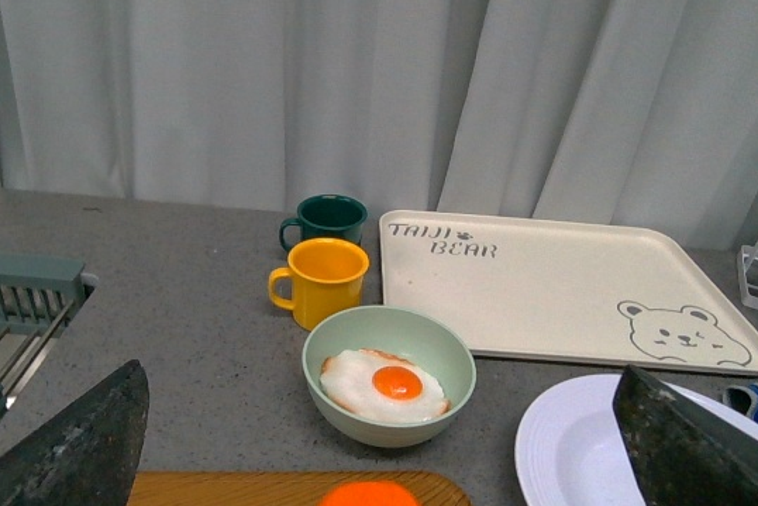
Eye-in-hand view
State whether the bowl at (403, 333) lies to the right or left of the plate at (575, 475) as seen in the image.
Left.
Is the bowl at (403, 333) narrow enough for fingers limited to a 0.1 m opening? Return a boolean.
False
quick one: in the image, would the bowl at (403, 333) go down or up to get to the plate at (575, 475)?
Down.
